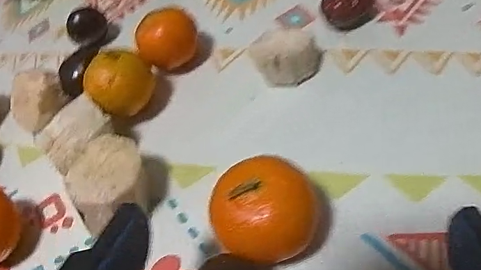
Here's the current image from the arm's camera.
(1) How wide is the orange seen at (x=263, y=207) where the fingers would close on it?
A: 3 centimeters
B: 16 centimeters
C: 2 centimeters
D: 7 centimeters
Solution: A
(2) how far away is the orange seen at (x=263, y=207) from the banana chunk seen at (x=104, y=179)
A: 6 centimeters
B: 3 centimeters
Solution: A
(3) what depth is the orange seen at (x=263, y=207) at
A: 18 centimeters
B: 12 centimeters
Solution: B
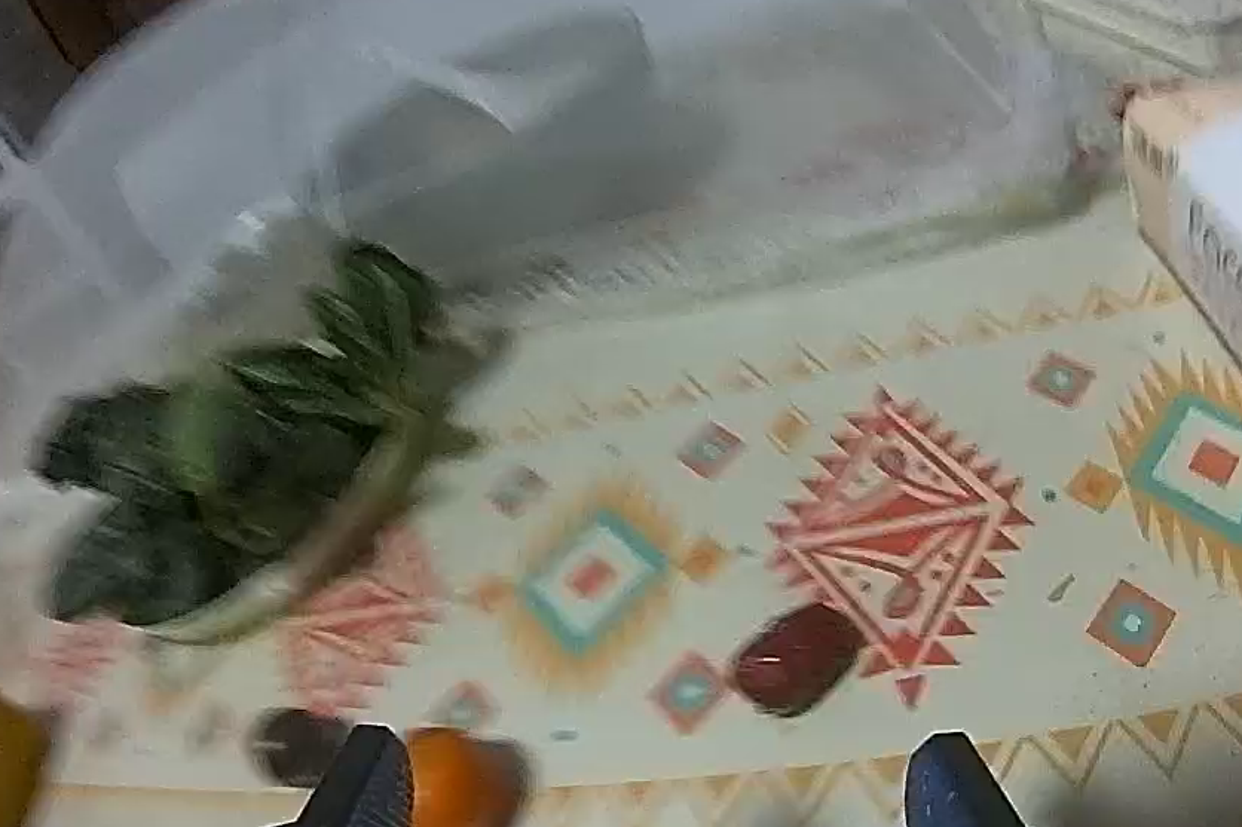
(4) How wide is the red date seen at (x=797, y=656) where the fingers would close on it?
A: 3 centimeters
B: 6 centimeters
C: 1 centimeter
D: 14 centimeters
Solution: A
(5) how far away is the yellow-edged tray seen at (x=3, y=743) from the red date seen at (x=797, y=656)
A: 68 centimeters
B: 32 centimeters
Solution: B
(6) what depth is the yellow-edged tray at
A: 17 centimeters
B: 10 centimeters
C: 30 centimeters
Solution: C
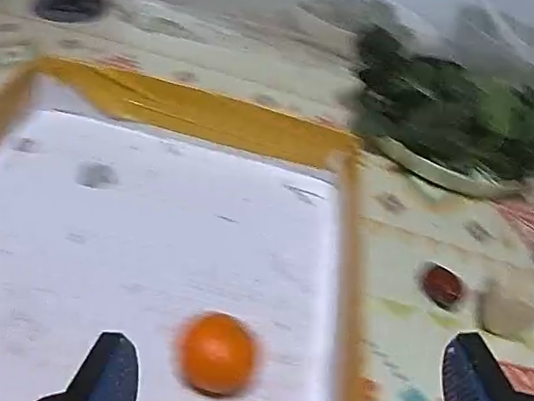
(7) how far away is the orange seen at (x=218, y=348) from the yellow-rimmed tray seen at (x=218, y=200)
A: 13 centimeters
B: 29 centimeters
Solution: A
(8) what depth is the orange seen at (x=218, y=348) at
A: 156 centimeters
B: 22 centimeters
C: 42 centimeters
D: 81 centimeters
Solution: B
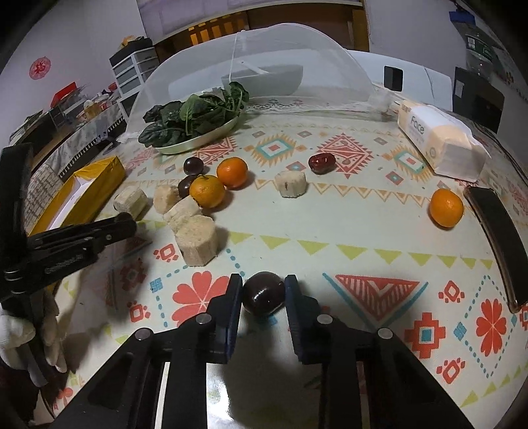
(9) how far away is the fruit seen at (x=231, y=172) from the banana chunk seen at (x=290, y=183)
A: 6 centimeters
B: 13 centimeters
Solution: A
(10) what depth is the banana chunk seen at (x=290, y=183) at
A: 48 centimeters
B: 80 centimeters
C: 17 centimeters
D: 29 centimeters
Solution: C
